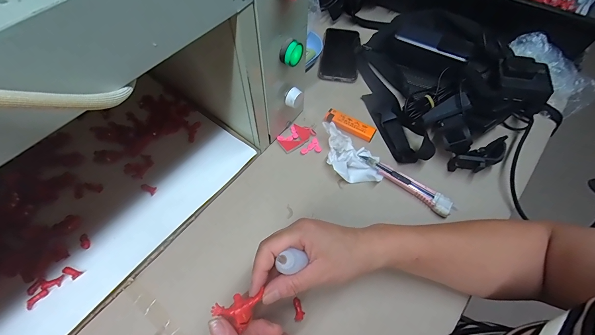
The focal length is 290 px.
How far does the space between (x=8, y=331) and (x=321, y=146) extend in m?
0.415

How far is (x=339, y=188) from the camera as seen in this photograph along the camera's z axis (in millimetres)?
405

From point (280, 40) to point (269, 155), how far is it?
0.547ft

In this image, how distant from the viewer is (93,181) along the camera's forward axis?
38.3 cm

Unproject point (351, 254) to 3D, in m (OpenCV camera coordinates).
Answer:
(0.052, 0.083, 0.275)

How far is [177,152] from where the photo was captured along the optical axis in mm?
413

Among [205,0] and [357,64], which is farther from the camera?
[357,64]

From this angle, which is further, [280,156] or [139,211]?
[280,156]

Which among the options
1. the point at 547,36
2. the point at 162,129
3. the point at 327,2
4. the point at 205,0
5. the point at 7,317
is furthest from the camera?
the point at 327,2

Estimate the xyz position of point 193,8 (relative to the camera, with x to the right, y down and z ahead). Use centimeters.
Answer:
(-7.7, -11.8, 21.4)

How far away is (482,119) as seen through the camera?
1.372ft

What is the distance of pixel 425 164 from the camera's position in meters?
0.421

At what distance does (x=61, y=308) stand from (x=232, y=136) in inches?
10.93

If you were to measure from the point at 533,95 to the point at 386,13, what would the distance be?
0.345 metres

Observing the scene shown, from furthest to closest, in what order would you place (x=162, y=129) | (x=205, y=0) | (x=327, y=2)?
(x=327, y=2) → (x=162, y=129) → (x=205, y=0)

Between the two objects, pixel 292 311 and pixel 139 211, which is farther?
pixel 139 211

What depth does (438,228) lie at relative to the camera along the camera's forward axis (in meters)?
0.323

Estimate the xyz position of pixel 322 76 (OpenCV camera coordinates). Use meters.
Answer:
(0.044, -0.162, 0.514)

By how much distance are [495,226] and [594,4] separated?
0.576 meters

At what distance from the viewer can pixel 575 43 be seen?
488mm

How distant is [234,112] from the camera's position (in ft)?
1.272

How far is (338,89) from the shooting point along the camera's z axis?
50.0 cm

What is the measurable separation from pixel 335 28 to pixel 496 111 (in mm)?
337
